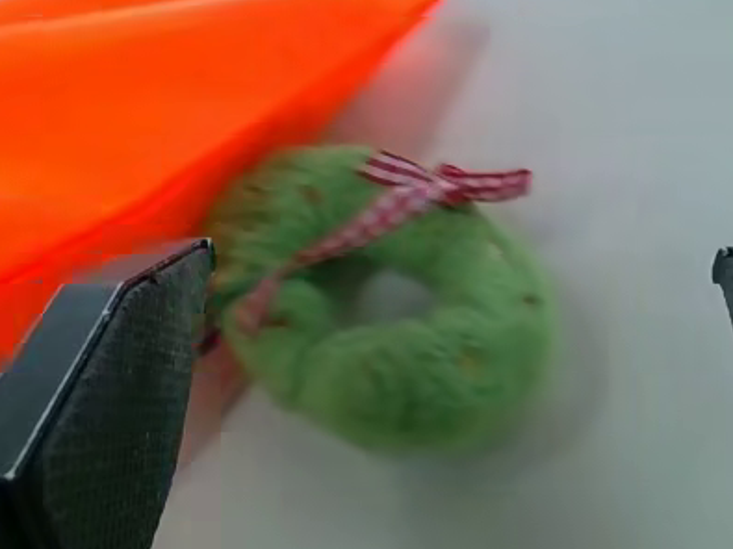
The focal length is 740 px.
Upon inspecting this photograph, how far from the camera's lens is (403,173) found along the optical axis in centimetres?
13.8

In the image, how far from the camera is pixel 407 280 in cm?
15.0

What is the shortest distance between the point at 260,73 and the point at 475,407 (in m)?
0.09

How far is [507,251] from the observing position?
131 mm

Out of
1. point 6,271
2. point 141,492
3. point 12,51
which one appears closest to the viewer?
point 141,492

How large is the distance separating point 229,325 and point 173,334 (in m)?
0.04

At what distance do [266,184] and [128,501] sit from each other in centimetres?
7.9

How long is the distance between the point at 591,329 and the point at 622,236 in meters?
0.02

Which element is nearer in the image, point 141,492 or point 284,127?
point 141,492

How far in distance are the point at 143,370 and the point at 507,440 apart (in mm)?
73

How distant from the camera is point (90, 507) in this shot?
0.07m

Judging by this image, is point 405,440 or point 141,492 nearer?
point 141,492

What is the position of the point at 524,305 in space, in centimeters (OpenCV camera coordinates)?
(2.8, 0.5, 13.2)

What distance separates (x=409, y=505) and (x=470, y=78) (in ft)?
0.34

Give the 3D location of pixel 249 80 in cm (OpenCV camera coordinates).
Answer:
(-2.6, -4.2, 15.8)

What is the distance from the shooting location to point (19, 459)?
5.8 cm

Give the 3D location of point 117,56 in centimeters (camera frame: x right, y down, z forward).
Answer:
(-5.3, -4.7, 15.5)

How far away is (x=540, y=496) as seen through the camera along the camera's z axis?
0.405 feet

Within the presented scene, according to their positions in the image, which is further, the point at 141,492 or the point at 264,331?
the point at 264,331

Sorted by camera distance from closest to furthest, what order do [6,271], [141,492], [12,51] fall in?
[141,492] < [6,271] < [12,51]

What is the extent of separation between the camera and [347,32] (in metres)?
0.17

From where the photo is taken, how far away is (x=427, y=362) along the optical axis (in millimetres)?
126

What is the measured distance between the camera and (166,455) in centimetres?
8.6
